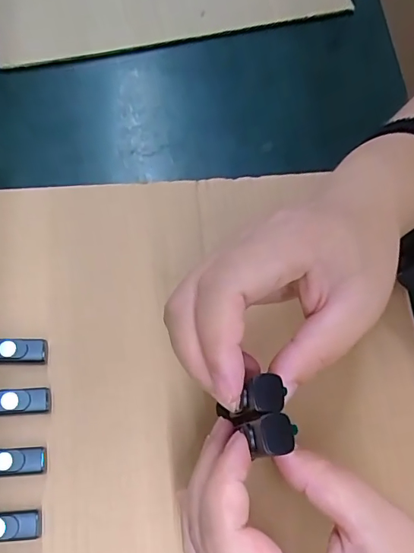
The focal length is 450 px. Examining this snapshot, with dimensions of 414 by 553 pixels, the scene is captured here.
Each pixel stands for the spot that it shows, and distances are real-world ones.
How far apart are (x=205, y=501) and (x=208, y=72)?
33.6cm

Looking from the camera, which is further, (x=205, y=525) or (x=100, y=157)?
(x=100, y=157)

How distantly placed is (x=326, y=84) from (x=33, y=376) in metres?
0.314

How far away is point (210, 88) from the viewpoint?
0.386 metres

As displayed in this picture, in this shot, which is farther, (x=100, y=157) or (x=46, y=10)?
(x=46, y=10)

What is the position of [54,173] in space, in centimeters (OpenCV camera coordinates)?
(-11.3, -7.1, 33.2)

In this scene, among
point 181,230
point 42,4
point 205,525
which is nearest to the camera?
point 205,525

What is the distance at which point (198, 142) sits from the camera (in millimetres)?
362

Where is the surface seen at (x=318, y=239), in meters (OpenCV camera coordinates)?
(0.042, -0.012, 0.186)

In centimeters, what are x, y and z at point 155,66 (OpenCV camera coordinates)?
(-4.5, -16.3, 39.1)

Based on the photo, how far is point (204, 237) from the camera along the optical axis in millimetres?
329

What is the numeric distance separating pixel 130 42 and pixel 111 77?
0.558 metres

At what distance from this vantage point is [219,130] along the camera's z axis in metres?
0.369

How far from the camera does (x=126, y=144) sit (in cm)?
35.4

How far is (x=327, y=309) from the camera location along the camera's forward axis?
0.650ft

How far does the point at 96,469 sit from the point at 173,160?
0.228 m

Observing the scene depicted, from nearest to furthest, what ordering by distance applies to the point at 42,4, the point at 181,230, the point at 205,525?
the point at 205,525 → the point at 181,230 → the point at 42,4

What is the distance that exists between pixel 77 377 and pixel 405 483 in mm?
207

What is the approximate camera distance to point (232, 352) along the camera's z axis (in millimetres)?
165

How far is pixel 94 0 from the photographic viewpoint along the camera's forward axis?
2.401 feet

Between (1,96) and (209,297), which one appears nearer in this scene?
(209,297)

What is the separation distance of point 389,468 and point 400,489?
0.041 ft

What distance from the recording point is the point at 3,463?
229mm
